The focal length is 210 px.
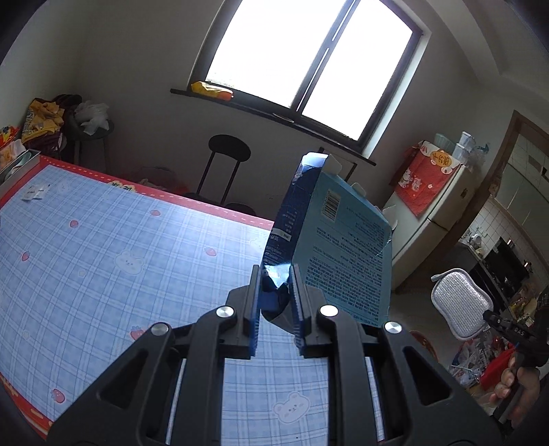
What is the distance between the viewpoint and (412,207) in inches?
54.96

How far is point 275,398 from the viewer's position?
25.2 cm

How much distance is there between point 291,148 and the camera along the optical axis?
134.1 centimetres

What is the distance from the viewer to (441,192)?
3.872 ft

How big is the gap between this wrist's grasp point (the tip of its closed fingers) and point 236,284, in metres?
0.315

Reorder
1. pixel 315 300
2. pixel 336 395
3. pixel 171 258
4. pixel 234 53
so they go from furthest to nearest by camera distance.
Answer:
pixel 234 53, pixel 171 258, pixel 315 300, pixel 336 395

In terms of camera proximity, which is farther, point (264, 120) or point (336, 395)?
point (264, 120)

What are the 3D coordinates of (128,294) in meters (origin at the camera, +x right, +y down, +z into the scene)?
(-0.260, 0.132, 0.290)

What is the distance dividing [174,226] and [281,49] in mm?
1259

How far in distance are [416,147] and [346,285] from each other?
1.808 metres

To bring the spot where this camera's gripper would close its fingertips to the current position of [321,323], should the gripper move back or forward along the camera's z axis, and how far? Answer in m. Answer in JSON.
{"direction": "back", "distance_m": 0.059}

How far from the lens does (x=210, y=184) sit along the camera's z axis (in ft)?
4.508

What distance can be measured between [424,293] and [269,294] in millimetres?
2915

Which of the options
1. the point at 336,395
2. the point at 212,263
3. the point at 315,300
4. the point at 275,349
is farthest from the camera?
the point at 212,263

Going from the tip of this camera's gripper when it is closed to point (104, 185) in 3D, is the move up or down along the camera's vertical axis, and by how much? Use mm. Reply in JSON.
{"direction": "up", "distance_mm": 132}

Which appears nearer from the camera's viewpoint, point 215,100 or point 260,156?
point 215,100

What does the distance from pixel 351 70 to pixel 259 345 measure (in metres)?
1.673

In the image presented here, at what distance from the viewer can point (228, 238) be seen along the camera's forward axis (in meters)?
0.518

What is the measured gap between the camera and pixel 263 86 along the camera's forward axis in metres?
1.170

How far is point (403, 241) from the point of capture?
1439 mm

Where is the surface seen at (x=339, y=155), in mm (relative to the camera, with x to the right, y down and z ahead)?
(476, -471, 1463)

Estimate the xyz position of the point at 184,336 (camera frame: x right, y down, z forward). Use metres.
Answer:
(-0.034, 0.044, 0.066)

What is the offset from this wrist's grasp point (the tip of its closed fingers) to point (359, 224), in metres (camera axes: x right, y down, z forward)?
(0.074, -0.030, 0.045)

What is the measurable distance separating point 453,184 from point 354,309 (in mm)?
1561

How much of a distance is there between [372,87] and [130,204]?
1741mm

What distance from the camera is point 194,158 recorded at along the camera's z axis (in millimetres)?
1219

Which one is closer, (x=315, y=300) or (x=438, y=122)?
(x=315, y=300)
